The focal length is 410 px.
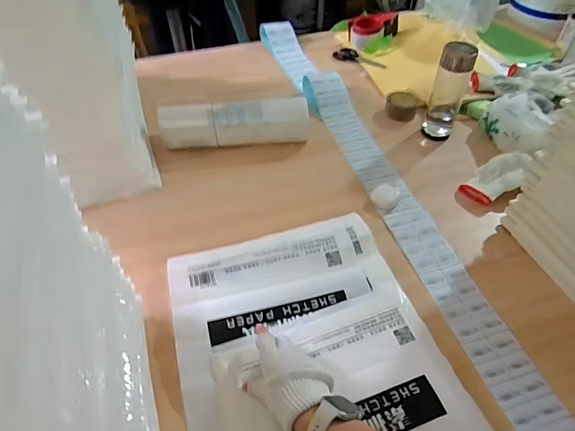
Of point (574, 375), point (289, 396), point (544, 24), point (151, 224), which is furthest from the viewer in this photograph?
point (544, 24)

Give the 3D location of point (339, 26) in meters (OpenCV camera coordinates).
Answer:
(0.152, -0.548, 1.231)

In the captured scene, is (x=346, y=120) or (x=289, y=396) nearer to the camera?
(x=289, y=396)

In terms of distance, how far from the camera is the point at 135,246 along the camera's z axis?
3.036ft

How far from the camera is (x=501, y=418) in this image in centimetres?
49.5

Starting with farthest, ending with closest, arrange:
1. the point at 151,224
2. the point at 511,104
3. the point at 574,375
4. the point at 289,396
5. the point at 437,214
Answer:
the point at 151,224
the point at 511,104
the point at 437,214
the point at 574,375
the point at 289,396

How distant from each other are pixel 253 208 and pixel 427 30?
69.4 centimetres

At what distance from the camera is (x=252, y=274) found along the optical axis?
0.623 meters

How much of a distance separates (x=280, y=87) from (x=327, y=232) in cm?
50.3

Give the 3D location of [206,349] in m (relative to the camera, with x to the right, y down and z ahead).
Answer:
(-0.110, 0.182, 0.549)

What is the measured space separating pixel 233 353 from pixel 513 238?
494 mm

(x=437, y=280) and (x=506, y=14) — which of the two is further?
(x=506, y=14)

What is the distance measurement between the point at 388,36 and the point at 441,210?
60.3cm

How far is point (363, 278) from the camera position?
624mm

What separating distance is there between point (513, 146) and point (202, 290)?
66.3 cm

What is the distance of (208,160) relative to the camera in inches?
37.36

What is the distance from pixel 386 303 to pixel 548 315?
25.0 centimetres

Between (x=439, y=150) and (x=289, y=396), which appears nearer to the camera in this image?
(x=289, y=396)

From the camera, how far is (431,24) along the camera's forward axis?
1171mm

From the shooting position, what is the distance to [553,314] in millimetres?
597

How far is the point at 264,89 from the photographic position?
39.97 inches

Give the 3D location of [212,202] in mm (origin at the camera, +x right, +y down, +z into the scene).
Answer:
(-178, -28, 973)

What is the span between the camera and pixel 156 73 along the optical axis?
1.018 meters
